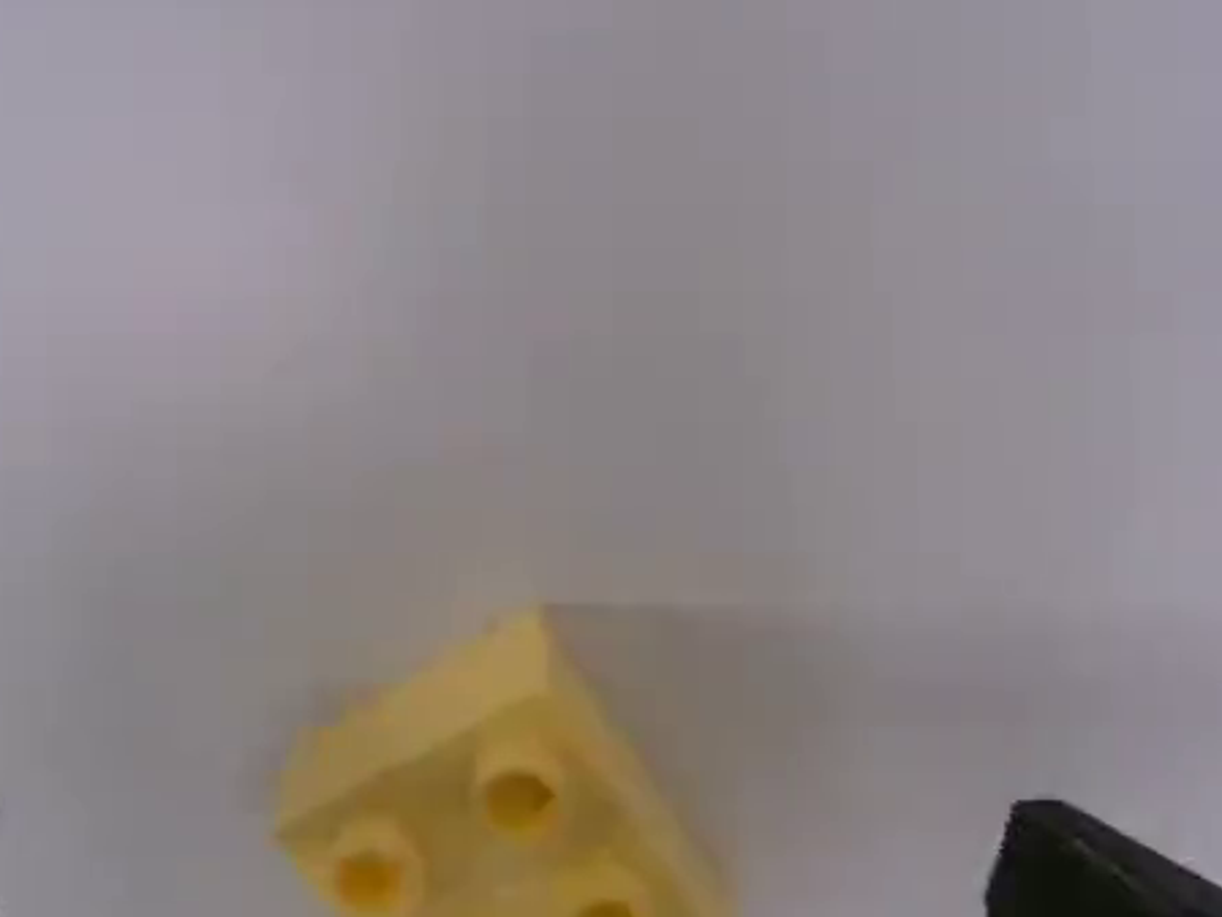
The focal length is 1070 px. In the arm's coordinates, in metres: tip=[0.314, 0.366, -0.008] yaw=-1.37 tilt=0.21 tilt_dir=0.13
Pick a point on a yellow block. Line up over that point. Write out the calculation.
Yellow block: at (523, 866)
Spot straight below the gripper: (492, 843)
Offset right in the image ≈ 0.003 m
Offset up in the image ≈ -0.003 m
Image right, in the arm's axes = (cos(yaw), sin(yaw)) = (cos(-1.37), sin(-1.37)) = (0.199, -0.980)
Image up, in the arm's axes = (-sin(yaw), cos(yaw)) = (0.980, 0.199)
Move = offset right * image right + offset up * image up = 0.003 * (0.199, -0.980) + (-0.003) * (0.980, 0.199) = (-0.002, -0.004) m
Target = tip + move = (0.314, 0.366) + (-0.002, -0.004) = (0.312, 0.362) m
Length of the move = sqrt((-0.002)^2 + (-0.004)^2) = 0.004 m
Lined up already (within 0.02 m)? 0.004 < 0.02, so yes
